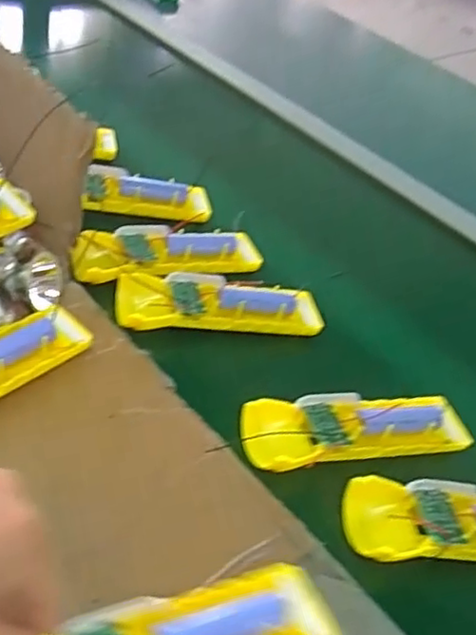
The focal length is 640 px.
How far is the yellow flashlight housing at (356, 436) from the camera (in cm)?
44.0
